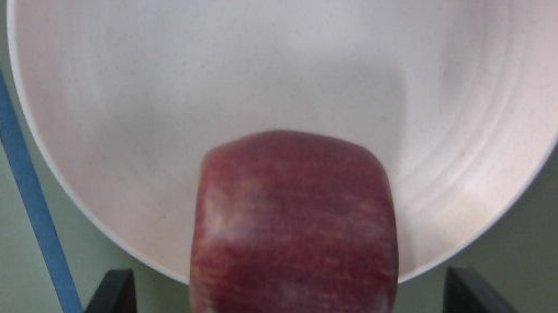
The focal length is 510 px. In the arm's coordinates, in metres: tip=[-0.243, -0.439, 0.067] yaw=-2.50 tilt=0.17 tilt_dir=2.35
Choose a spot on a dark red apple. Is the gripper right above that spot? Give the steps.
Dark red apple: pixel (292, 277)
Spot straight below the gripper: (288, 279)
Offset right in the image ≈ 0.000 m
Offset up in the image ≈ 0.007 m
Image right, in the arm's axes = (cos(yaw), sin(yaw)) = (cos(-2.50), sin(-2.50)) = (-0.801, -0.598)
Image up, in the arm's axes = (-sin(yaw), cos(yaw)) = (0.598, -0.801)
Move = offset right * image right + offset up * image up = 0.000 * (-0.801, -0.598) + 0.007 * (0.598, -0.801) = (0.004, -0.006) m
Target = tip + move = (-0.243, -0.439) + (0.004, -0.006) = (-0.239, -0.445) m
Length of the move = sqrt(0.004^2 + (-0.006)^2) = 0.007 m
Lined up (within 0.02 m)? 0.007 < 0.02, so yes
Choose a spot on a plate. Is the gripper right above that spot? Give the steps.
Plate: pixel (414, 28)
Spot straight below the gripper: (288, 279)
Offset right in the image ≈ 0.051 m
Offset up in the image ≈ 0.067 m
Image right, in the arm's axes = (cos(yaw), sin(yaw)) = (cos(-2.50), sin(-2.50)) = (-0.801, -0.598)
Image up, in the arm's axes = (-sin(yaw), cos(yaw)) = (0.598, -0.801)
Move = offset right * image right + offset up * image up = 0.051 * (-0.801, -0.598) + 0.067 * (0.598, -0.801) = (-0.001, -0.084) m
Target = tip + move = (-0.243, -0.439) + (-0.001, -0.084) = (-0.244, -0.523) m
Length of the move = sqrt((-0.001)^2 + (-0.084)^2) = 0.084 m
Lined up (within 0.02 m)? 0.084 >= 0.02, so no
